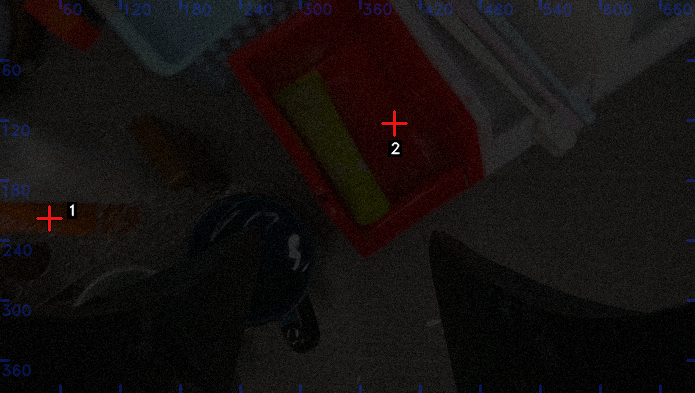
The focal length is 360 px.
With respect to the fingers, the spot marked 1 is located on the left.
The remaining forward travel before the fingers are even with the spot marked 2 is eighteen centimetres.
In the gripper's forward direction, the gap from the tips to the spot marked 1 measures five centimetres.
